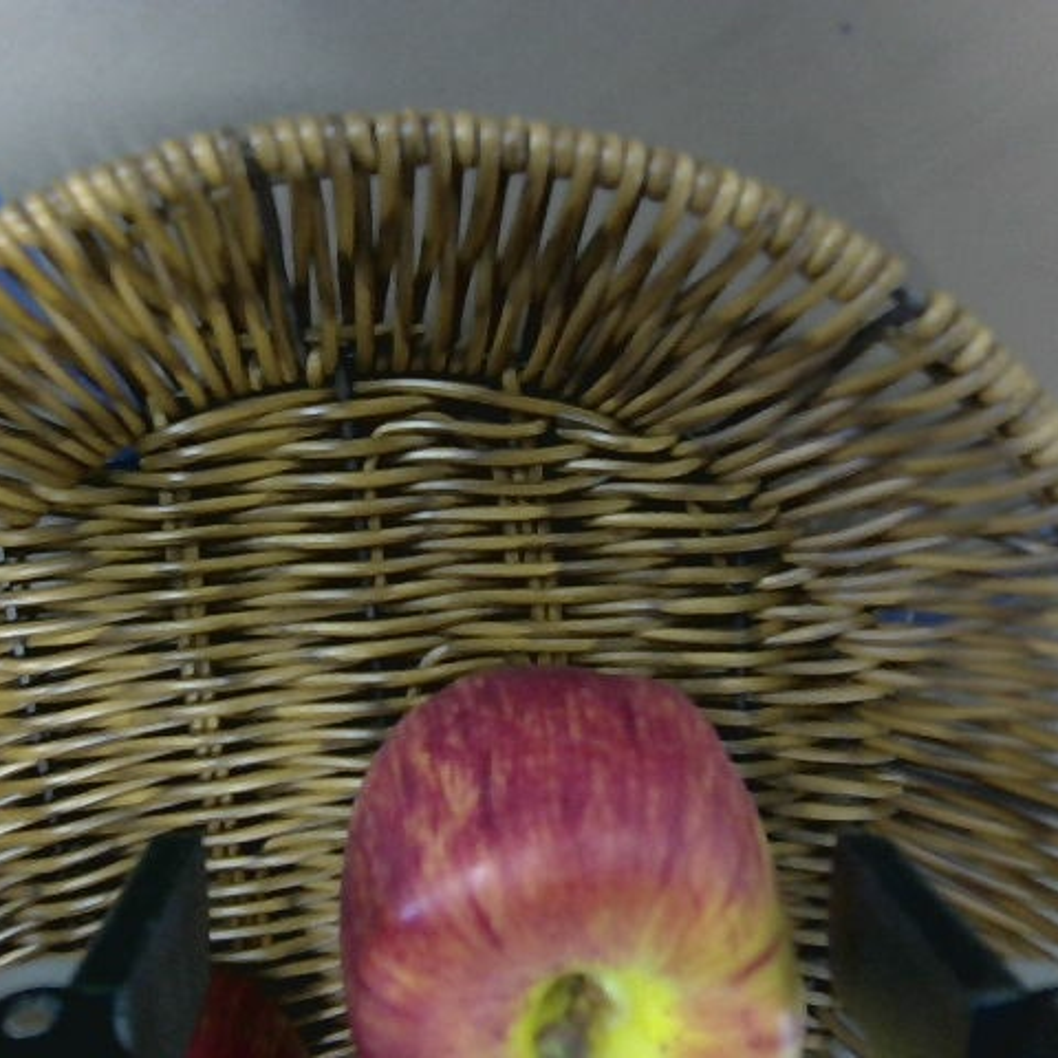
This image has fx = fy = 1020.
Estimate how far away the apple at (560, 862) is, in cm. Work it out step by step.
Physical size ≈ 5.0 cm
Edge pixels: (347, 862), (772, 862)
Apparent size = 772 - 347 = 425 px
Depth = focal length * physical size / apparent size = 1020 * 5.0 / 425 = 12.0 cm
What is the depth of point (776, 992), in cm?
11.8
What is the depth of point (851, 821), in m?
0.184
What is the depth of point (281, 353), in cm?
16.1
